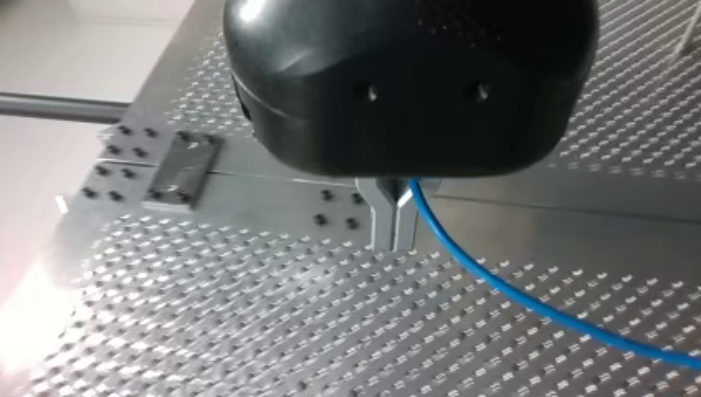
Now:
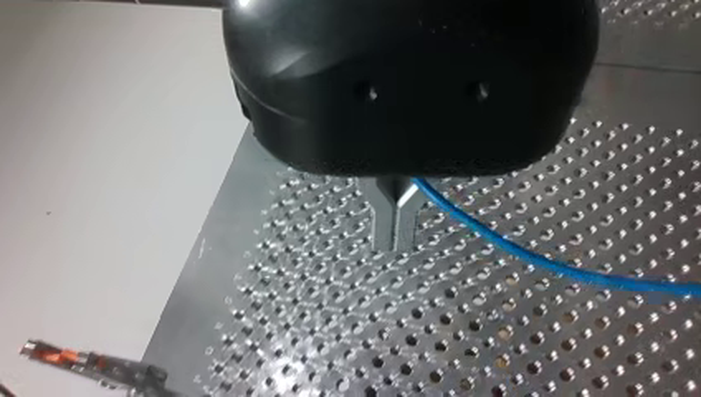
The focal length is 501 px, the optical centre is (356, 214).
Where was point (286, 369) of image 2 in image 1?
out of view
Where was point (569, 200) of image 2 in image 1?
[332, 325]
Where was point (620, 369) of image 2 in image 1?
out of view
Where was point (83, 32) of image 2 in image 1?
out of view
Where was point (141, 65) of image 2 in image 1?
out of view
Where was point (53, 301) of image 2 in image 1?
out of view
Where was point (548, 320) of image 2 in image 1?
out of view
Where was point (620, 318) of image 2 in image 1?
out of view
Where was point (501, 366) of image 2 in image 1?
out of view
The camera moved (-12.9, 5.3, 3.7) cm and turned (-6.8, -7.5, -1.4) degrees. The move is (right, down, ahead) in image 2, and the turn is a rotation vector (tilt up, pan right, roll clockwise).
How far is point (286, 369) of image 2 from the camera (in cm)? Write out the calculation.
Same point in image 1: out of view, so can't triangulate
Depth by eye ≈ 35.2 cm
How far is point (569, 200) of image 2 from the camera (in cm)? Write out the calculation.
Same point in image 1: (332, 325)
Lens distortion: small
Without the rotation = (332, 325) rotated by (6.8, 7.5, 1.4) degrees = (396, 264)
Disparity in x = 396 − 569 = -173 px
Pixels from centre = 396 − 356 = 40 px
Depth = (focal length × move right − pixels from centre × move ahead) / disparity = (501 × (-12.9) − 40 × 3.7) / (-173) = (-6462.9 − 148) / (-173) = -6610.9 / (-173) = 38.2 cm
